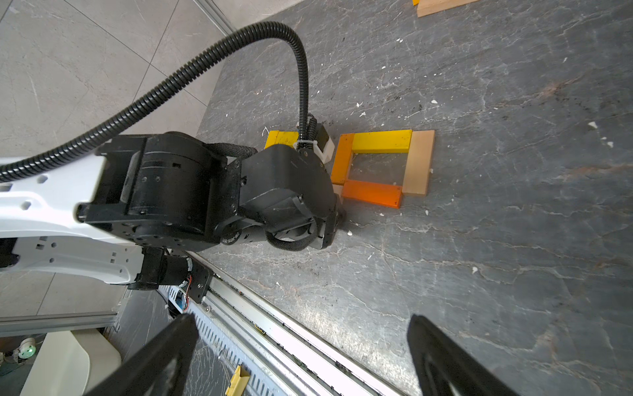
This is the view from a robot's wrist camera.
> What is the remaining forward travel for the fingers to reach the yellow block @ (387,141)? Roughly is fine. Use a full sentence.
The approach-axis offset between the TCP and the yellow block @ (387,141) is 285 mm.
> Looking at the wrist camera feed, what's the up/down separation between the yellow block @ (387,141) and the gripper's pointing line? Roughly is fine. Use a full sentence.
For the arm to point straight at the yellow block @ (387,141), its up/down shift in the gripper's own frame is 8 mm up.
> How far does the yellow block @ (387,141) sit to either side of the jaws? Roughly is fine. Use a full sentence.
To line the gripper up with the yellow block @ (387,141), it needs to move 126 mm right.
